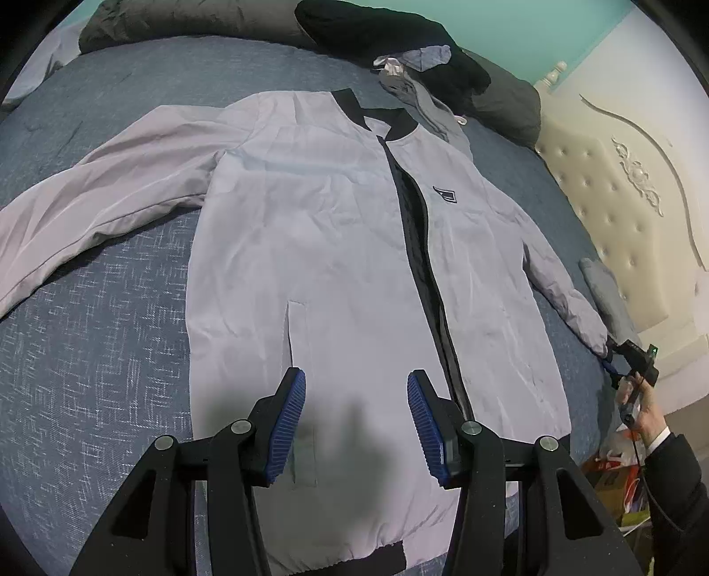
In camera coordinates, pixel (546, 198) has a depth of 29 inches.
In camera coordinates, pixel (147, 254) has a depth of 7 inches.
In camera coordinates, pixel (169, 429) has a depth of 6 inches.
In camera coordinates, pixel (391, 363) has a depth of 9 inches.
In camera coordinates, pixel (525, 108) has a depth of 30 inches.
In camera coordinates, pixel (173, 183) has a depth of 8 inches.
